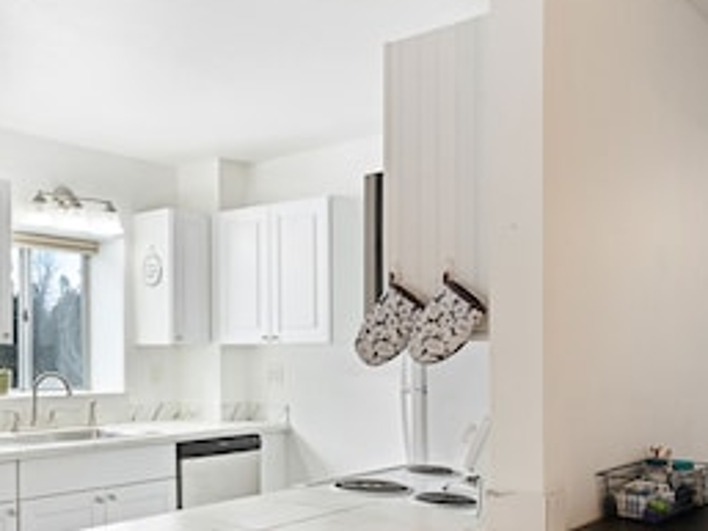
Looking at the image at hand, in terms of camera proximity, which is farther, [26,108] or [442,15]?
[26,108]

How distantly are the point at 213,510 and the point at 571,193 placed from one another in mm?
1117

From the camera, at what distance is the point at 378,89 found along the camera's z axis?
3.55 m

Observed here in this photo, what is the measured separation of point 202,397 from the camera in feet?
15.1

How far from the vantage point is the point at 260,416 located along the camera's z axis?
15.3ft

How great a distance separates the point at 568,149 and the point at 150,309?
112 inches

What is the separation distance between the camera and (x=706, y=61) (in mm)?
2986

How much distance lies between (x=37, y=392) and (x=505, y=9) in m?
2.97

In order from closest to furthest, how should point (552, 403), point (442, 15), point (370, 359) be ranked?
point (552, 403), point (370, 359), point (442, 15)

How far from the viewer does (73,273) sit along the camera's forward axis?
432 centimetres

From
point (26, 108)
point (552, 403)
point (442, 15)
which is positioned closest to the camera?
point (552, 403)

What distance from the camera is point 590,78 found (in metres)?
2.11

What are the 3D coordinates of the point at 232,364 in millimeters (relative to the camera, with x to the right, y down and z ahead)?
(-714, 579, 4609)

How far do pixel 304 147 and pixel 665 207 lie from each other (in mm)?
2344

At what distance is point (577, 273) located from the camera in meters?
1.98

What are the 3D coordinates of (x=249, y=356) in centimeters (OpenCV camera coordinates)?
(-63, 54, 472)

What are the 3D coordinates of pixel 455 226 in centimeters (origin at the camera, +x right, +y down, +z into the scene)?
(24, -9, 215)

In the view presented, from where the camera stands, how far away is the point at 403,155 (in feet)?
7.36

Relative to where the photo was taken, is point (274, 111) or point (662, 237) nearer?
point (662, 237)

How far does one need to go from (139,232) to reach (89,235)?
0.92 feet

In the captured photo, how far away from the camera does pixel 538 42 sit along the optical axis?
1.89 m

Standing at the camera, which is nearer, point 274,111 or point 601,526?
point 601,526

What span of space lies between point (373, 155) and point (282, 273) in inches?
31.0
